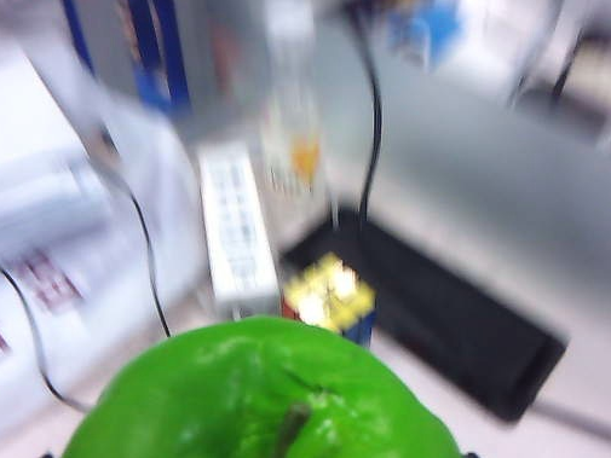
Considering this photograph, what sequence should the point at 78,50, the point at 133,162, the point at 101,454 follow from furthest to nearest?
the point at 78,50
the point at 133,162
the point at 101,454

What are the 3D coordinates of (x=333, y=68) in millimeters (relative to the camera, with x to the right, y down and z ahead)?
(29, -165, 570)

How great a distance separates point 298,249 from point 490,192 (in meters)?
0.195

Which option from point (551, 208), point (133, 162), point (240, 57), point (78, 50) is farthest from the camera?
point (240, 57)

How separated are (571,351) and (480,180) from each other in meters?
0.175

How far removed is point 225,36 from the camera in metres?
0.657

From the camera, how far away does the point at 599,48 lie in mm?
529

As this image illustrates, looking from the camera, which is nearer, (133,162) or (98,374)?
(98,374)

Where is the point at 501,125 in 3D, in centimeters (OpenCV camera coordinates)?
(17.1, -9.1, 48.3)

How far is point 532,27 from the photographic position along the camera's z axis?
1.935 ft

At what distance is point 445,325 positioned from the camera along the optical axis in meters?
0.493

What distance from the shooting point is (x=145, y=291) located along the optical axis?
475 millimetres

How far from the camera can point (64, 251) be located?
506 millimetres

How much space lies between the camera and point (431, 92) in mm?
511

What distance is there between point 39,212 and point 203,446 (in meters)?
0.451

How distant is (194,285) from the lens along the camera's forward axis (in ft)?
1.694

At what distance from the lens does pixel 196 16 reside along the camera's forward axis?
2.080ft

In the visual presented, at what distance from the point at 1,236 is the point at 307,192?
0.276 metres

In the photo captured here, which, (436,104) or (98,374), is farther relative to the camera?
(436,104)

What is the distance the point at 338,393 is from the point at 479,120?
1.459 feet

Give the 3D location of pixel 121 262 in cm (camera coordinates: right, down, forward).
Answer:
(-16.5, 3.0, 49.4)

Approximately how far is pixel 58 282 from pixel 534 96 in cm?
44.1

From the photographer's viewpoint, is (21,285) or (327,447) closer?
(327,447)
